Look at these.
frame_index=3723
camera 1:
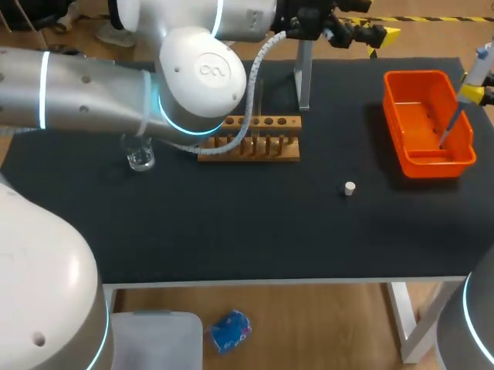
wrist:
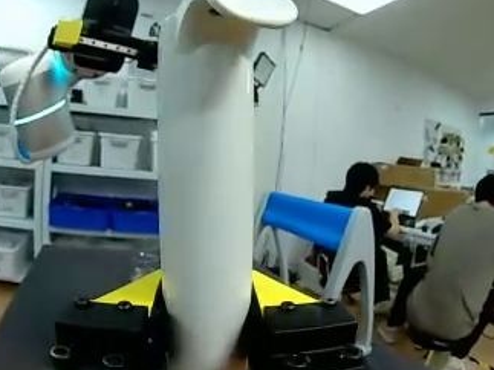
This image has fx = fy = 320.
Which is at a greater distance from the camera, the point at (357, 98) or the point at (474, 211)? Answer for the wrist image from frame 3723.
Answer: The point at (357, 98)
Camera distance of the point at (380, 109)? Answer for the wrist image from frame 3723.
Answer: 12.0 feet
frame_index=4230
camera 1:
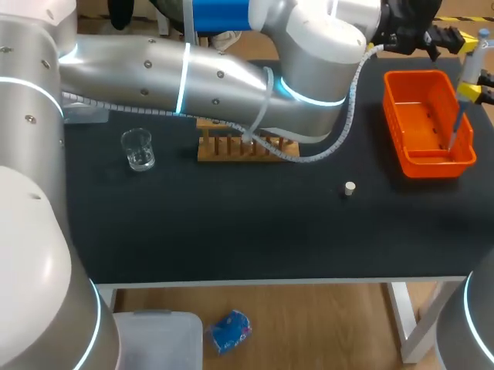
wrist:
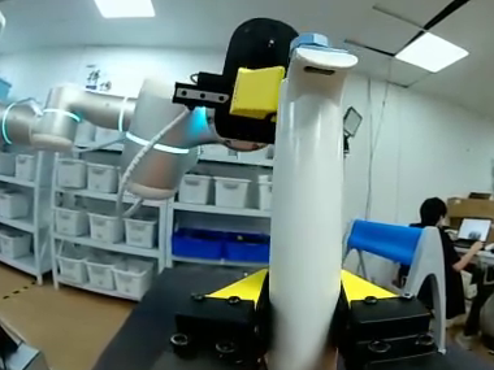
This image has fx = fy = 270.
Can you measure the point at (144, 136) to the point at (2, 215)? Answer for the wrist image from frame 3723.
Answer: 4.2 feet
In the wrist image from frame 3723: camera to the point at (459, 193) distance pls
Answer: 10.5 feet
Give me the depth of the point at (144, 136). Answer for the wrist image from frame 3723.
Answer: 8.0 feet
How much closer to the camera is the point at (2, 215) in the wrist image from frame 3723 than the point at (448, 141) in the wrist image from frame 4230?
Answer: 3.9 feet
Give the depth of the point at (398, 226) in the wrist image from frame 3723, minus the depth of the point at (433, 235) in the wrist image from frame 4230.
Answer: 5.1 feet
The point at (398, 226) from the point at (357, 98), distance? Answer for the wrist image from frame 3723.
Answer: 6.6 feet
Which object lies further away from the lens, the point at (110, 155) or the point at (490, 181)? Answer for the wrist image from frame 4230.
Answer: The point at (490, 181)
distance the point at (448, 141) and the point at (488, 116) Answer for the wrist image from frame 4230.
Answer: 4.2 feet
